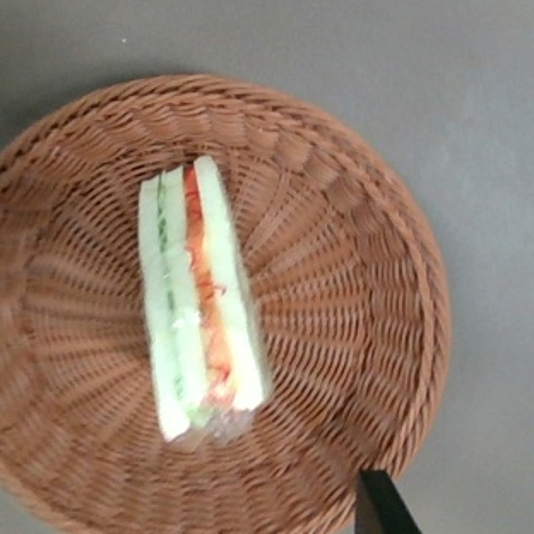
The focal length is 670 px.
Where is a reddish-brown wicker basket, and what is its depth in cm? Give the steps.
Position in the image: (36, 305)
Edge pixels: (11, 490), (371, 151)
Size in the image = sqrt((371 - 11)**2 + (490 - 151)**2) = 494 px
Real size ~ 28.7 cm
Distance = focal length * real size / size in the image = 670 * 28.7 / 494 = 38.9 cm
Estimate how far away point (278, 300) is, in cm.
40.5
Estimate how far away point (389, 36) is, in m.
0.40
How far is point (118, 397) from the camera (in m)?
0.42
